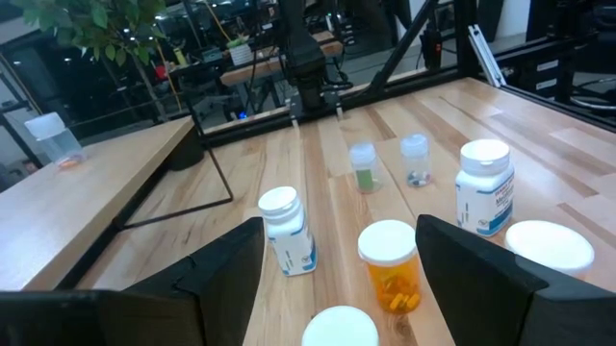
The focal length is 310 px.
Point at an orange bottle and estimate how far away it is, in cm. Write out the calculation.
Location: (386, 243)
Edges: (383, 221), (397, 313)
Size in the image = √((397 - 383)² + (313 - 221)²) = 93 px
Actual size ≈ 7.6 cm
Depth = focal length × actual size / size in the image = 310 × 7.6 / 93 = 25.3 cm
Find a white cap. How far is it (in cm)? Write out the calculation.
Location: (341, 327)
Edges: (308, 325), (374, 325)
Size in the image = 374 - 308 = 66 px
Actual size ≈ 4.0 cm
Depth = focal length × actual size / size in the image = 310 × 4.0 / 66 = 18.8 cm
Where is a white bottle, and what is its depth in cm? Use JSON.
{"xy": [484, 179], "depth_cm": 27.0}
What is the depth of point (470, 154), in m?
0.276
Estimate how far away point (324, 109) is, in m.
0.715
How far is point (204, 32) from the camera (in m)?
2.960
